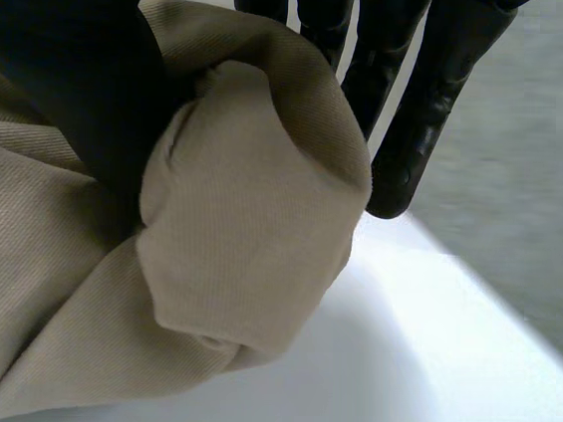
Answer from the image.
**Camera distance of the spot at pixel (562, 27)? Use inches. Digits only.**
18.0

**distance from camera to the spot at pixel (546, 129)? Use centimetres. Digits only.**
49.5

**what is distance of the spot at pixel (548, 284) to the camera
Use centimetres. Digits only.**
57.0

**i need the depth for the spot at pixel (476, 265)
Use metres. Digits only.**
0.558

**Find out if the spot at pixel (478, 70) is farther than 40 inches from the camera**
no

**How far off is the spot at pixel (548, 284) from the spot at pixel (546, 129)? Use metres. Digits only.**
0.224

